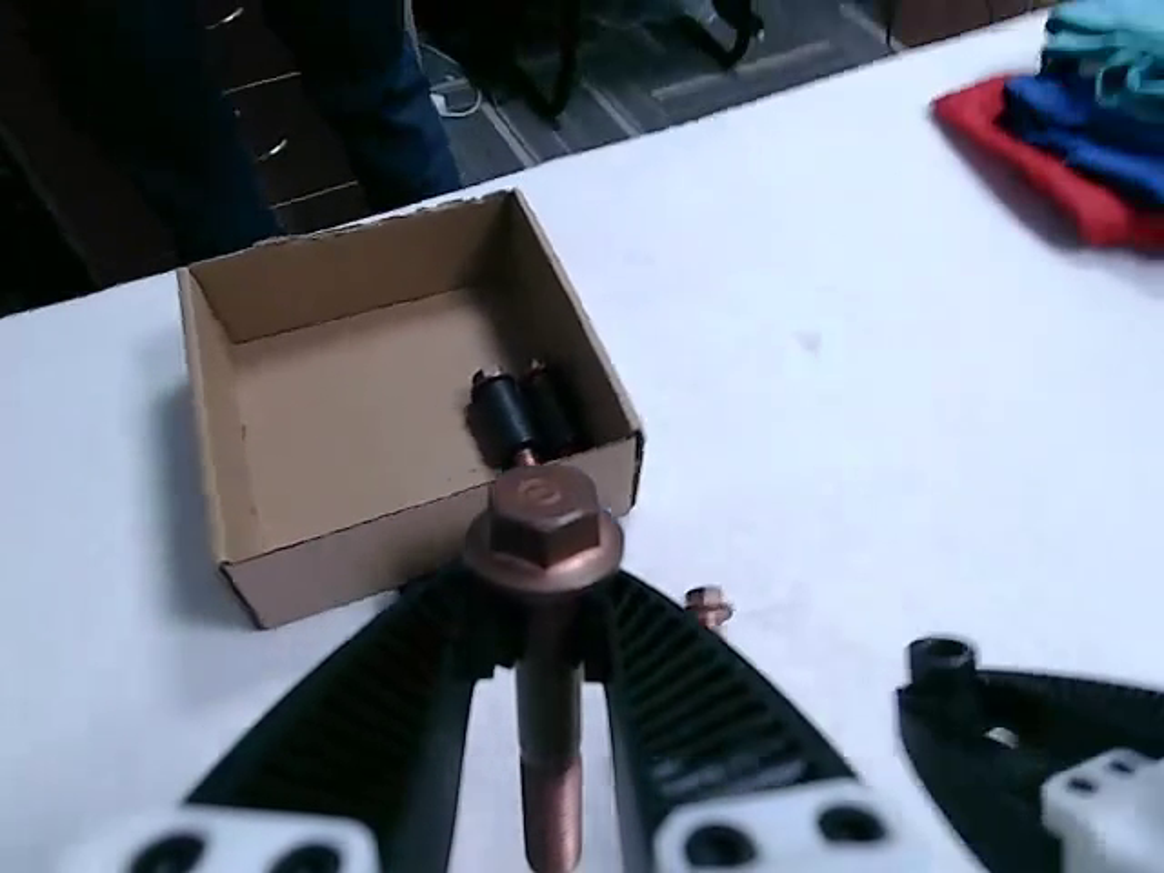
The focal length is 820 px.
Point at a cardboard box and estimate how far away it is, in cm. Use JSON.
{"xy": [337, 344], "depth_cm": 40.8}
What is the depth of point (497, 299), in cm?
42.9
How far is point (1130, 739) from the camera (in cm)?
19.7
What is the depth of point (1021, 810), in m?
0.175
